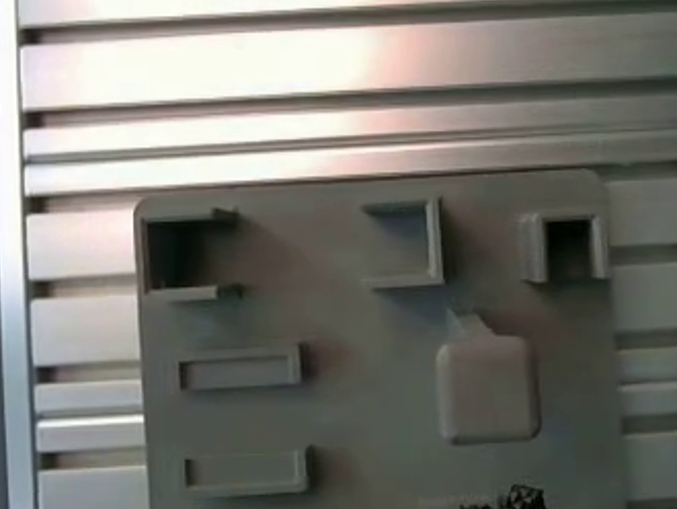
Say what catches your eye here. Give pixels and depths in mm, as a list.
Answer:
- tray (366, 401): 375 mm
- table (407, 29): 380 mm

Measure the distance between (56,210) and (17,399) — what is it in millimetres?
90

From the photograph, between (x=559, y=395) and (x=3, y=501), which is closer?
(x=559, y=395)

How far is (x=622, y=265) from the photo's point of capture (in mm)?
370

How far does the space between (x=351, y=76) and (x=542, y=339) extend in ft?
0.497

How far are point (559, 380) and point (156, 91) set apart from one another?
23.2cm

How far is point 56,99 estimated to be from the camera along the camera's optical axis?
0.399 meters

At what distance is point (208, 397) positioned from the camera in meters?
0.382

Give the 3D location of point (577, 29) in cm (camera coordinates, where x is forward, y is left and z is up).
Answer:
(37.1, -11.3, 10.7)

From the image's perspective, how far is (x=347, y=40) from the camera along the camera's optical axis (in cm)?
38.3

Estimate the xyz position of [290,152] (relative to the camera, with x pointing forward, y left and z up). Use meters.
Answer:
(0.387, 0.022, 0.048)

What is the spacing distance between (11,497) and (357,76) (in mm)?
254

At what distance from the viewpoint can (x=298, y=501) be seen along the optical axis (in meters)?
0.379

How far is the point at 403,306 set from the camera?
0.374 m

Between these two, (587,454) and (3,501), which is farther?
(3,501)

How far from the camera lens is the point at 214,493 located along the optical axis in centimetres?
37.0

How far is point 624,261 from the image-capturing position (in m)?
0.372
